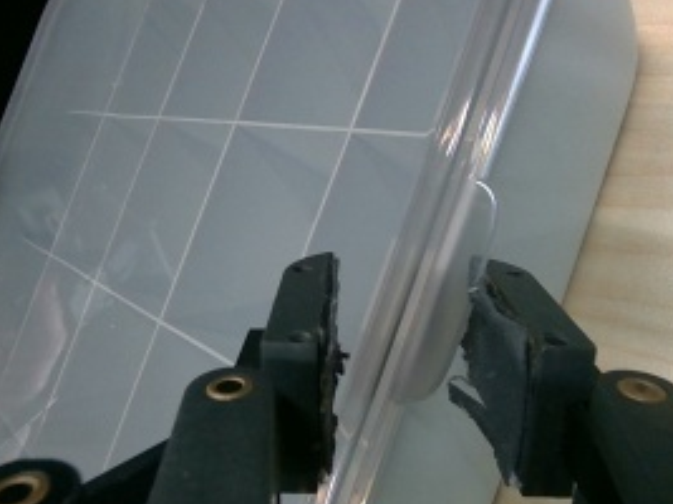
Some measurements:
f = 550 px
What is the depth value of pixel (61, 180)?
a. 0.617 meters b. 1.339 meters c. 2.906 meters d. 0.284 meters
d
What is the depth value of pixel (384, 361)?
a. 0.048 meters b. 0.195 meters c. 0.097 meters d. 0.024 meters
c
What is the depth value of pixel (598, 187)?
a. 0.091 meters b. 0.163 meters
b
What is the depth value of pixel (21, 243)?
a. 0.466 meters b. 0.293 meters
b
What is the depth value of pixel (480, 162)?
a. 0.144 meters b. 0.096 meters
b
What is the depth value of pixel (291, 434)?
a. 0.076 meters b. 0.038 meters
a
